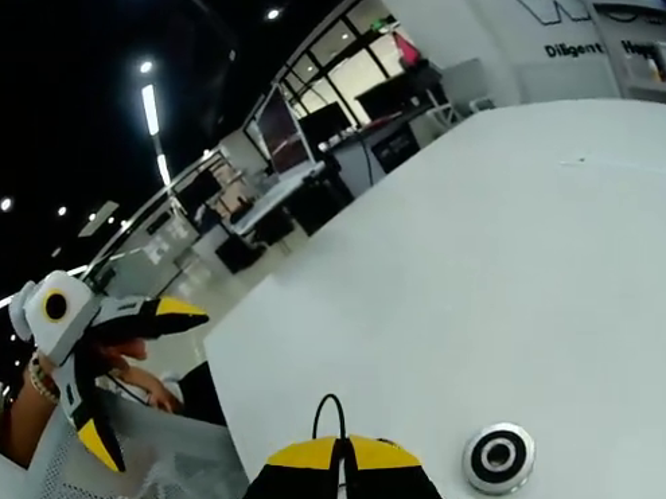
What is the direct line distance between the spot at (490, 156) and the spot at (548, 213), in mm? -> ~271 mm
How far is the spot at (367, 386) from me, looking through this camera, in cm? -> ~21.4 cm
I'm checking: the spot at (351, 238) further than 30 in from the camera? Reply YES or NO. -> NO
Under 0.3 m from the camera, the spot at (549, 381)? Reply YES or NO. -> YES
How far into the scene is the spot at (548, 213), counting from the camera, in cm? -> ~25.8 cm
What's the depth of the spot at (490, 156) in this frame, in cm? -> ~48.1 cm
